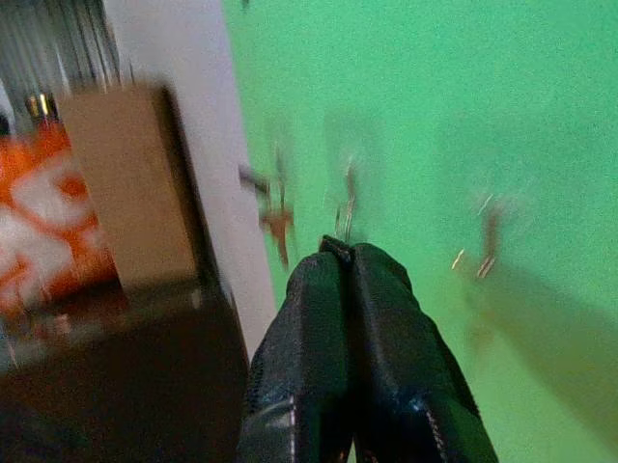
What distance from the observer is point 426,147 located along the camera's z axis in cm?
13.5

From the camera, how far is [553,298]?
4.16 inches

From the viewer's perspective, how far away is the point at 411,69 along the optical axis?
0.432 feet

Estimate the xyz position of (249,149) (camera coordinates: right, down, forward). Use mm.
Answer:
(-54, -71, 356)

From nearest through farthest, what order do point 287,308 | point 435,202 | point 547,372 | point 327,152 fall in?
point 287,308 → point 547,372 → point 435,202 → point 327,152

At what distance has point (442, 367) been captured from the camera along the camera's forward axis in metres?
0.063

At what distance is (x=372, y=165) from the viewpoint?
172 mm

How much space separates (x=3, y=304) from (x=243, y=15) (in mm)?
848

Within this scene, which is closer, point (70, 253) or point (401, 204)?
point (401, 204)

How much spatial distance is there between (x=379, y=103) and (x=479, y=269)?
7.4cm

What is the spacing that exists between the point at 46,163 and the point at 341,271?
0.861 metres

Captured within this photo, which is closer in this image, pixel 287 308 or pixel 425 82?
pixel 287 308

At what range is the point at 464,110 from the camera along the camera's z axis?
116 mm

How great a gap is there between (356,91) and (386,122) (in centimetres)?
2.5

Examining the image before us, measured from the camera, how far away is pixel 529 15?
91 millimetres

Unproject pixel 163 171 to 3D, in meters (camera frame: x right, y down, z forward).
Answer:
(-0.282, -0.109, 0.756)

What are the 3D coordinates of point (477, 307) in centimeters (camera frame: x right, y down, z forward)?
(5.8, 2.7, 13.2)

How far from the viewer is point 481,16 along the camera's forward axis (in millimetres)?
103

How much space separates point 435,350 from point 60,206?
35.11 inches

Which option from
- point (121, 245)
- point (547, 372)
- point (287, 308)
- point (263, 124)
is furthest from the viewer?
point (121, 245)

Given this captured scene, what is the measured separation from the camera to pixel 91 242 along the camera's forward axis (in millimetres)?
814

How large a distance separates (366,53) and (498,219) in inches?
3.30

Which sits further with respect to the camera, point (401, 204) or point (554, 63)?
point (401, 204)
